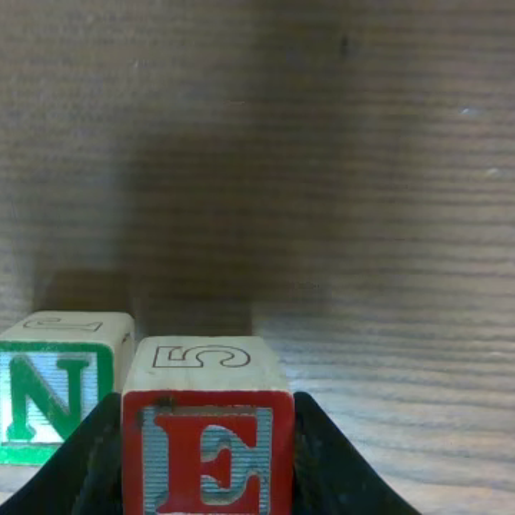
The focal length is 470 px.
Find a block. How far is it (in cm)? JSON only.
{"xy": [205, 395], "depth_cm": 7.6}
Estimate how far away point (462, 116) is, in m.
0.126
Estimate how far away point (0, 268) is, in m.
0.131
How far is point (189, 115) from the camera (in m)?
0.127
